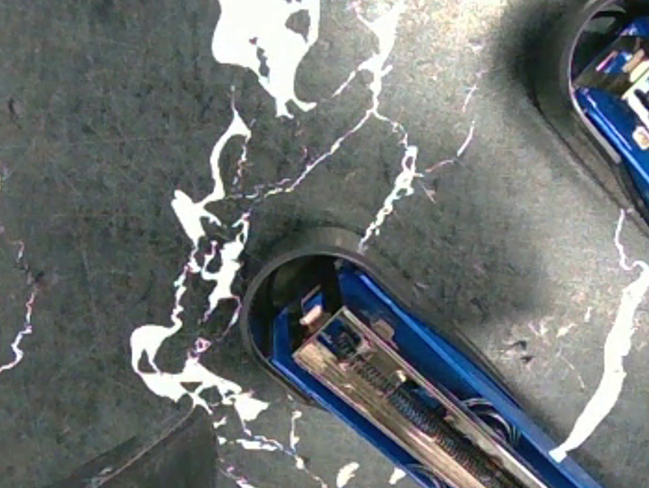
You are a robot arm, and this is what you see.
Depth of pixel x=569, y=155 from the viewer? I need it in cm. 16.3
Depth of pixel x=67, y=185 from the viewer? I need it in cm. 15.9
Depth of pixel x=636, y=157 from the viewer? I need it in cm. 13.7
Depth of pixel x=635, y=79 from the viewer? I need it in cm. 13.1
